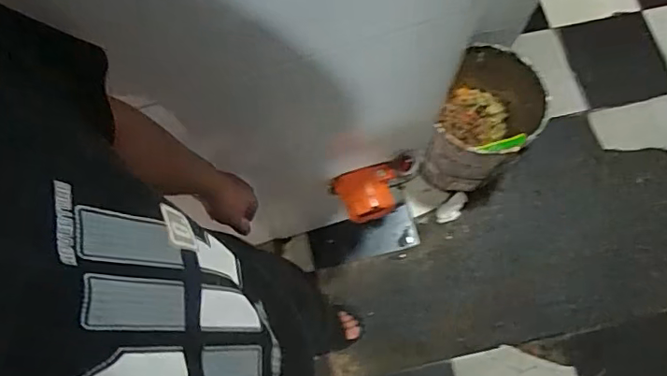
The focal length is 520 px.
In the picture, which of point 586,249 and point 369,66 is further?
point 586,249

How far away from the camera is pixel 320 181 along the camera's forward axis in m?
1.07

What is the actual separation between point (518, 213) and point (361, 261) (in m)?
0.46

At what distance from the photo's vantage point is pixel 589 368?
121.8 centimetres

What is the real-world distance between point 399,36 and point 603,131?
1.14m

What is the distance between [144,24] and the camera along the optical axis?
64.8 centimetres

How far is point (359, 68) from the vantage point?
71.2 centimetres

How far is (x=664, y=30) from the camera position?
1.64m

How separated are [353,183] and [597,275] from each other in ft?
2.29

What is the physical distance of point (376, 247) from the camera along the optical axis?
4.742 ft

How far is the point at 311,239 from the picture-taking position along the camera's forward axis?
144.3cm

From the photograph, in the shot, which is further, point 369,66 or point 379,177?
point 379,177

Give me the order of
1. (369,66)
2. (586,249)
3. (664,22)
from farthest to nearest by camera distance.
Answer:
(664,22)
(586,249)
(369,66)

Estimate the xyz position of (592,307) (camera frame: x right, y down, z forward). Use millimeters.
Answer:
(627, 288, 1254)

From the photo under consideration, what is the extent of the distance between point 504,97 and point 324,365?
84.4 cm

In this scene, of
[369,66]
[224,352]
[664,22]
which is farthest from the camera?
[664,22]

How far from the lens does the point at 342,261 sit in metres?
1.43

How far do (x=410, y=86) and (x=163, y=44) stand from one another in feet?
1.18

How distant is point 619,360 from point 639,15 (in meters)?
1.06

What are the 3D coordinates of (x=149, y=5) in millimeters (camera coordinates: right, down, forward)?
(-218, -217, 617)

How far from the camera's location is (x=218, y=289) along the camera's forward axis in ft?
1.11

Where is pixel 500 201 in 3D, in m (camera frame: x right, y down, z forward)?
(0.469, 0.038, 1.458)

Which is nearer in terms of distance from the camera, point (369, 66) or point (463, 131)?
point (369, 66)
